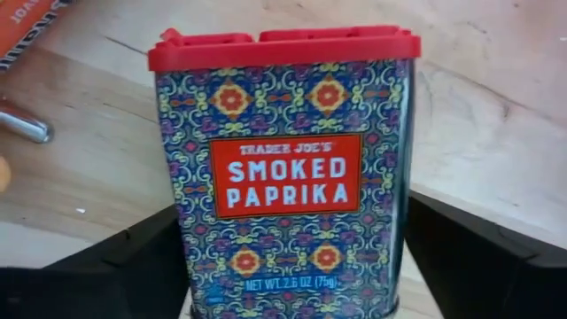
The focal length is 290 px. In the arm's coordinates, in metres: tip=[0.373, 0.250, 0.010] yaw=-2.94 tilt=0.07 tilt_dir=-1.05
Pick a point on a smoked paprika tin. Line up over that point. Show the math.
Smoked paprika tin: pixel (286, 105)
Going straight down, the gripper lands at: (309, 205)
Offset right in the image ≈ -0.009 m
Offset up in the image ≈ 0.043 m
Image right, in the arm's axes = (cos(yaw), sin(yaw)) = (cos(-2.94), sin(-2.94)) = (-0.980, -0.200)
Image up, in the arm's axes = (-sin(yaw), cos(yaw)) = (0.200, -0.980)
Move = offset right × image right + offset up × image up = -0.009 × (-0.980, -0.200) + 0.043 × (0.200, -0.980) = (0.017, -0.040) m
Goal = tip + move = (0.373, 0.250) + (0.017, -0.040) = (0.390, 0.210) m
Distance to move = √(0.017² + (-0.040)²) = 0.043 m
Lined up before the move (within 0.02 m)? 0.043 ≥ 0.02, so no
